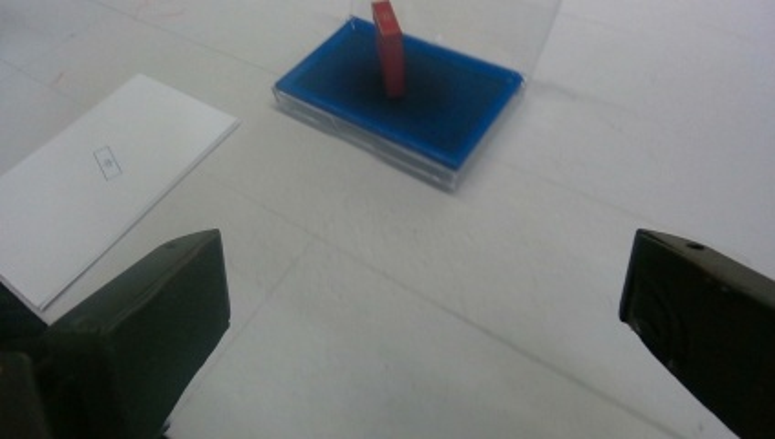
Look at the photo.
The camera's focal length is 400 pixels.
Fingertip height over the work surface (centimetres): 7.9
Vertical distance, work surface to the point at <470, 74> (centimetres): 1.5
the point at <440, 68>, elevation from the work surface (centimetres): 1.5
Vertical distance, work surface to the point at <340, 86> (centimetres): 1.6
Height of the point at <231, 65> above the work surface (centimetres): 0.0
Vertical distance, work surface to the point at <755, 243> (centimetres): 0.0
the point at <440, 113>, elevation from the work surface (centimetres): 1.6
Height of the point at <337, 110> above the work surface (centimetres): 1.6
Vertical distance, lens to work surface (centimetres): 18.0
